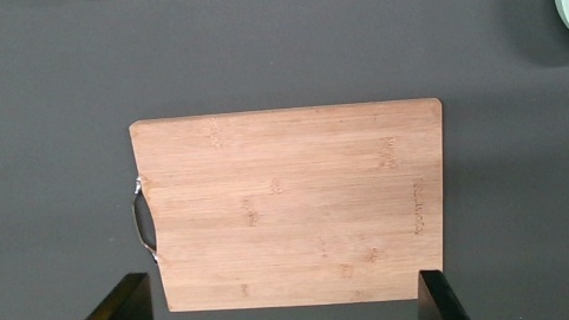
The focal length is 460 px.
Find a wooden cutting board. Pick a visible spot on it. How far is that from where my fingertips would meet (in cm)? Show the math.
Where the fingertips would meet: at (286, 300), depth ≈ 16.4 cm
Wooden cutting board: at (305, 206), depth ≈ 50.9 cm
Forward = object depth - fingertip depth = 50.9 - 16.4 = 34.5 cm
Right of the fingertips ≈ -0.1 cm
Down from the fingertips ≈ 2.5 cm
Total distance = √(forward² + right² + down²) = √(34.5² + (-0.1)² + 2.5²) = 34.6 cm
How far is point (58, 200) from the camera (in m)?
0.529
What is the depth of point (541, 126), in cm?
49.0
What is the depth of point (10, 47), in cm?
48.0
